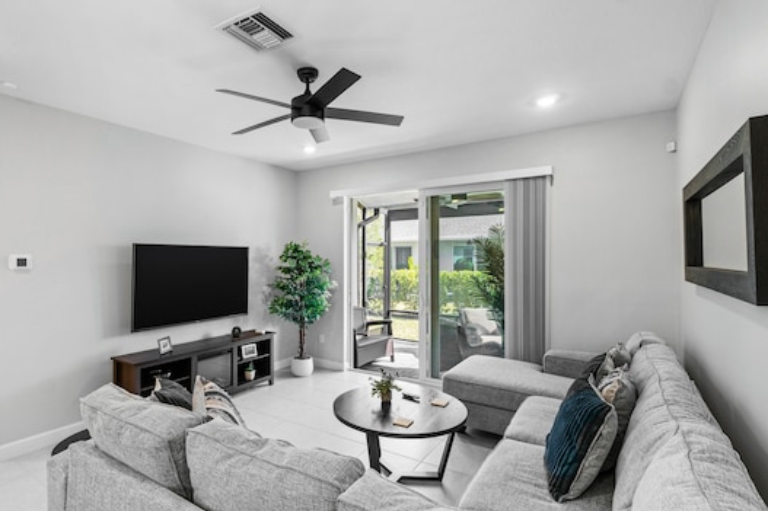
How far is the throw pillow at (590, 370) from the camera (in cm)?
270.3
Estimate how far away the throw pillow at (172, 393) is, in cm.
185.4
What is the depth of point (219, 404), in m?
1.872
